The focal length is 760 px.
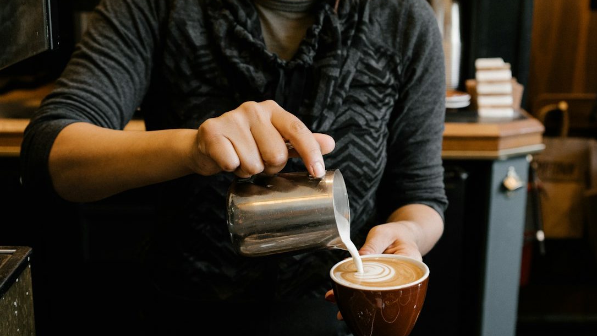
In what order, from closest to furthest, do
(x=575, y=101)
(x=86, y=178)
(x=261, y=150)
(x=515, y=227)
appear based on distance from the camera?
(x=261, y=150)
(x=86, y=178)
(x=515, y=227)
(x=575, y=101)

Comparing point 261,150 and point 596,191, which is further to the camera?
point 596,191

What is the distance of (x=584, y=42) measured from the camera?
9.84ft

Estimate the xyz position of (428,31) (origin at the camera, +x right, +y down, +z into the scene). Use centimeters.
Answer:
(23, -24, 136)

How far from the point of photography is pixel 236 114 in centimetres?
92

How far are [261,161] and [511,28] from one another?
1733 mm

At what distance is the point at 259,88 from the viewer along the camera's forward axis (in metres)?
1.26

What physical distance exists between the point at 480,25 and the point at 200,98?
4.56 ft

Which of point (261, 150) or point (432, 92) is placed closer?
point (261, 150)

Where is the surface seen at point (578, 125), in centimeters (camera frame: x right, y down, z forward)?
(112, -17, 298)

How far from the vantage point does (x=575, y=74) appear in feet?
9.91

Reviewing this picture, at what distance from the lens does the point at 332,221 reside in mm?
952

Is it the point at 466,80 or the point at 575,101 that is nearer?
the point at 466,80

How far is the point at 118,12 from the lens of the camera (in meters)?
1.25

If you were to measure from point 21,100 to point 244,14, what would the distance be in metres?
1.28

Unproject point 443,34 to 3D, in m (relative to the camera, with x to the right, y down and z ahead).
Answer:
(0.49, -0.45, 2.55)

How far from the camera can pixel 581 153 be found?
2.63 m

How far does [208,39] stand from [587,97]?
2119 mm

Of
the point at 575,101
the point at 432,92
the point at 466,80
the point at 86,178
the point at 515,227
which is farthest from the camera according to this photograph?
the point at 575,101

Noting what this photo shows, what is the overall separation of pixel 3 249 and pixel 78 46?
1.51 feet

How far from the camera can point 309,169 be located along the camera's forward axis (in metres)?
0.92

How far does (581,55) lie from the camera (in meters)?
3.01

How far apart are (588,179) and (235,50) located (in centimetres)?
178
